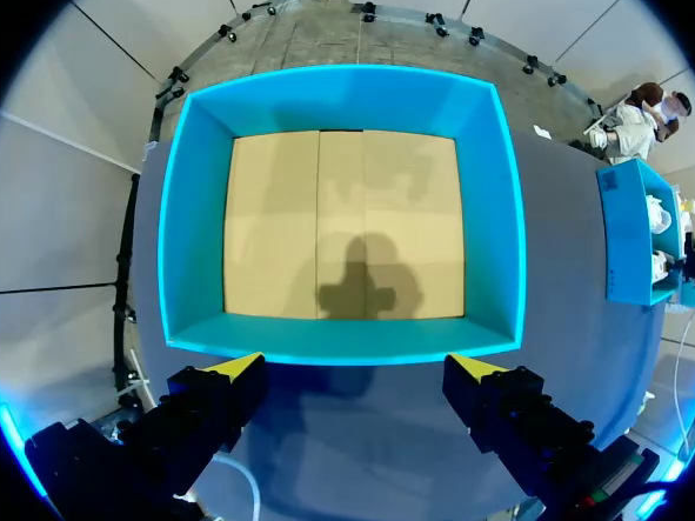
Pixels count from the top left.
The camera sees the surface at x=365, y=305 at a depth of 340 millimeters.
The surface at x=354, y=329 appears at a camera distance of 293 millimeters.
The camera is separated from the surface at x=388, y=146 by 339 millimeters.
